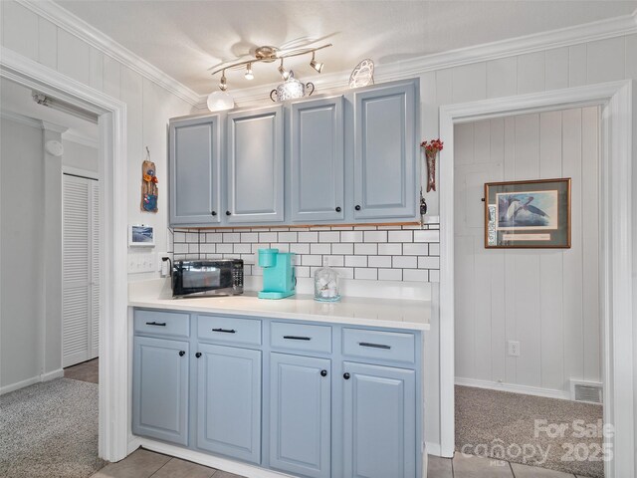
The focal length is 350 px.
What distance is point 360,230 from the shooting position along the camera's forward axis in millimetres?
2410

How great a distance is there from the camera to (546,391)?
9.65 ft

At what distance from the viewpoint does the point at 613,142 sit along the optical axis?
1.89 meters

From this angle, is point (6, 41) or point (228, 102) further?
point (228, 102)

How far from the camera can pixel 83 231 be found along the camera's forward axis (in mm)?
3861

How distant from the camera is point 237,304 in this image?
2.11 m

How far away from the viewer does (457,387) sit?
3146 mm

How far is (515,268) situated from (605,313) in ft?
3.72

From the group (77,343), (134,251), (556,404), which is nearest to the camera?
(134,251)

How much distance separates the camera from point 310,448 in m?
1.82

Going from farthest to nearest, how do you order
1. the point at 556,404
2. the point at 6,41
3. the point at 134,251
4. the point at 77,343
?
1. the point at 77,343
2. the point at 556,404
3. the point at 134,251
4. the point at 6,41

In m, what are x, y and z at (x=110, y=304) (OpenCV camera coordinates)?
(-1.28, 0.40, 2.14)

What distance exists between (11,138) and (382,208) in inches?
134

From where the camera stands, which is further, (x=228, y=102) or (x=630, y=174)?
(x=228, y=102)

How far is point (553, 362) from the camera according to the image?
9.62ft

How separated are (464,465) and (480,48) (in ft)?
8.25

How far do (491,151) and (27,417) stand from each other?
4.35 meters

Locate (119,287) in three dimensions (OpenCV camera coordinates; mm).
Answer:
(-1234, 300, 2158)

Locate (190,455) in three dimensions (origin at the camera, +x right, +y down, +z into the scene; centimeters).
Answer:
(-79, 133, 213)

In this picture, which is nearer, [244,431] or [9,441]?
[244,431]

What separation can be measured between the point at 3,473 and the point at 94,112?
2169 millimetres

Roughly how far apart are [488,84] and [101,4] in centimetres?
218

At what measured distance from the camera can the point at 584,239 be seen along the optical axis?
287cm
